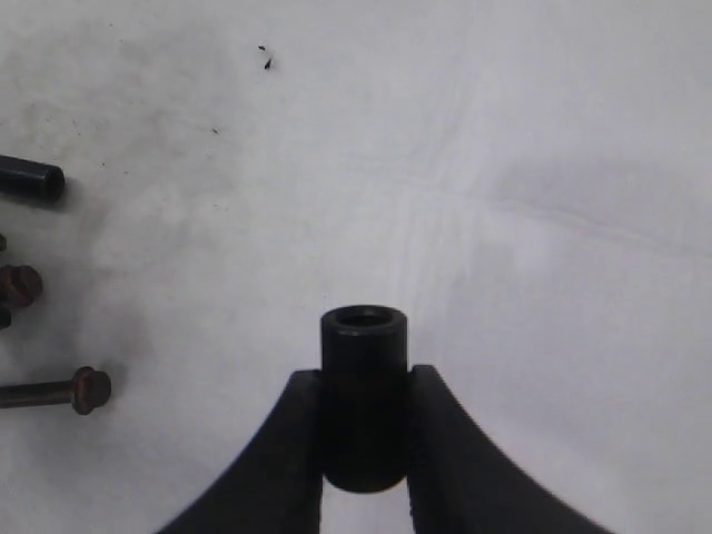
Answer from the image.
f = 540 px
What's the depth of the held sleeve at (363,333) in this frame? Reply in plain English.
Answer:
The held sleeve at (363,333) is at a depth of 10.2 centimeters.
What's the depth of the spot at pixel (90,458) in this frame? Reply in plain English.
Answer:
The spot at pixel (90,458) is at a depth of 24.1 centimeters.
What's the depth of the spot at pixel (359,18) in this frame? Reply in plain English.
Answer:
The spot at pixel (359,18) is at a depth of 28.2 centimeters.
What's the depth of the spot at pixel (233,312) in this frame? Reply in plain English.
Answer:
The spot at pixel (233,312) is at a depth of 25.7 centimeters.
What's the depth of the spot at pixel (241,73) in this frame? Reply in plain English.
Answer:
The spot at pixel (241,73) is at a depth of 27.7 centimeters.
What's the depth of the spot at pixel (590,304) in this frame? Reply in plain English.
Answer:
The spot at pixel (590,304) is at a depth of 26.2 centimeters.
